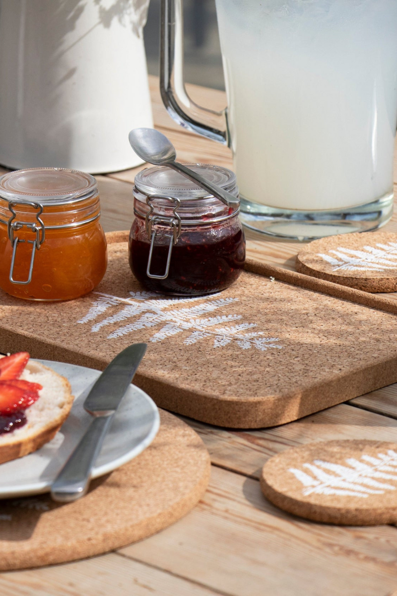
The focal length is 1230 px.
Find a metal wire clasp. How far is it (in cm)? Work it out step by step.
Pixel: (163, 222)
Edges: (158, 279), (165, 196)
Size in pixels = √((165 - 158)² + (279 - 196)²) = 83 px
Actual size ≈ 6.1 cm
Depth = focal length · actual size / size in pixels = 1230 · 6.1 / 83 = 90.4 cm
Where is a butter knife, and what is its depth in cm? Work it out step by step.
Pixel: (99, 424)
Edges: (62, 501), (134, 343)
Size in pixels = √((134 - 62)² + (501 - 343)²) = 174 px
Actual size ≈ 10.2 cm
Depth = focal length · actual size / size in pixels = 1230 · 10.2 / 174 = 72.1 cm
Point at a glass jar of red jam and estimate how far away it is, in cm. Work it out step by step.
Pixel: (185, 233)
Edges: (168, 167), (199, 294)
Size in pixels = √((199 - 168)² + (294 - 167)²) = 131 px
Actual size ≈ 9.7 cm
Depth = focal length · actual size / size in pixels = 1230 · 9.7 / 131 = 91.1 cm
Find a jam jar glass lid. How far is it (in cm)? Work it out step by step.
Pixel: (185, 191)
Edges: (134, 188), (237, 195)
Size in pixels = √((237 - 134)² + (195 - 188)²) = 103 px
Actual size ≈ 7.8 cm
Depth = focal length · actual size / size in pixels = 1230 · 7.8 / 103 = 93.1 cm
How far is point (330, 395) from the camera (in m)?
0.802
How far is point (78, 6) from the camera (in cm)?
111.7
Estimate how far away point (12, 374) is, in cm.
74.2
